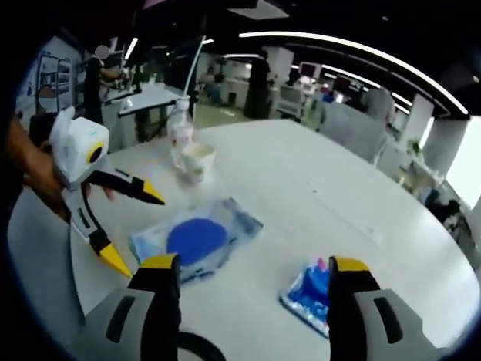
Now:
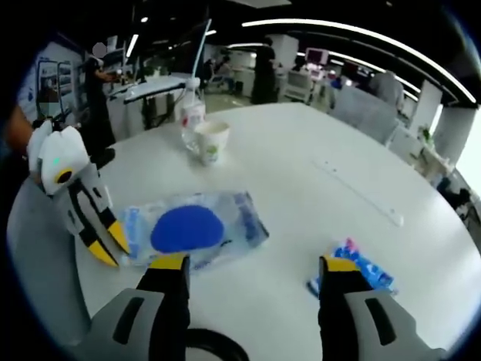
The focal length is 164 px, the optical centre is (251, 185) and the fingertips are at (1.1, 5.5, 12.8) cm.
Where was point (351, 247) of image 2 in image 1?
[322, 266]
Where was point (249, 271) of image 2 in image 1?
[230, 282]
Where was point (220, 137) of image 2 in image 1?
[206, 160]
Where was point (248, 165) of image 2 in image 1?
[234, 183]
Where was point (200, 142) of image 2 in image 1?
[188, 163]
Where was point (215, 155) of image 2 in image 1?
[201, 176]
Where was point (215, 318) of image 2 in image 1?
[200, 324]
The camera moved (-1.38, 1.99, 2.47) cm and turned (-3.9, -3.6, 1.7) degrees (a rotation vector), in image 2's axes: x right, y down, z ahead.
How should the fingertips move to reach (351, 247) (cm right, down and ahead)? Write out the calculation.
Same point in image 1: (322, 266)
Lens distortion: too large to triangulate
Depth ≈ 20.6 cm
Right of the camera ≈ 15.3 cm
Down from the camera ≈ 9.6 cm
From the fingertips = (right, down, depth) - fingertips = (15.3, 9.6, 20.6) - (1.1, 5.5, 12.8) = (14.2, 4.1, 7.8) cm
Between the fingers? no
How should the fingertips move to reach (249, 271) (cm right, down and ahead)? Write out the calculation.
Same point in image 1: (230, 282)
Lens distortion: too large to triangulate
Depth ≈ 19.3 cm
Right of the camera ≈ -0.3 cm
Down from the camera ≈ 11.2 cm
From the fingertips = (right, down, depth) - fingertips = (-0.3, 11.2, 19.3) - (1.1, 5.5, 12.8) = (-1.4, 5.7, 6.5) cm
Between the fingers? no
